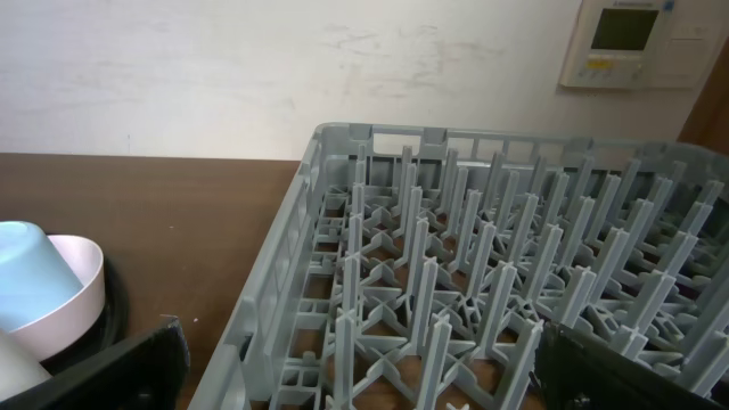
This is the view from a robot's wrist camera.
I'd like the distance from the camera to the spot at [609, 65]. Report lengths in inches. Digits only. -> 22.0
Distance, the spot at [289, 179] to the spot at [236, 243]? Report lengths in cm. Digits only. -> 17.0
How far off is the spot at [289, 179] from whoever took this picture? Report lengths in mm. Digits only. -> 564
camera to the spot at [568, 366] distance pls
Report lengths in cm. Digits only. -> 8.1
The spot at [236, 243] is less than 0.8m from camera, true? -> Yes.
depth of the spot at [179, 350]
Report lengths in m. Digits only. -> 0.091
